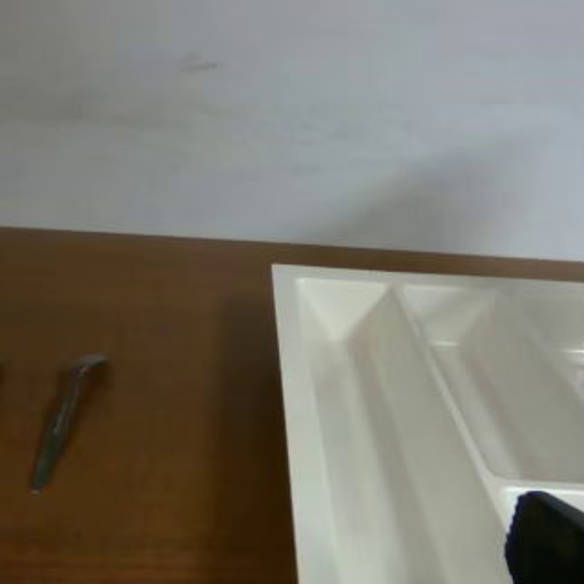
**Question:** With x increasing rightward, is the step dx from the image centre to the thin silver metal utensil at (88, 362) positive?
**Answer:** No

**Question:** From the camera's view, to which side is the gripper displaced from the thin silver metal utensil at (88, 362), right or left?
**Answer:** Right

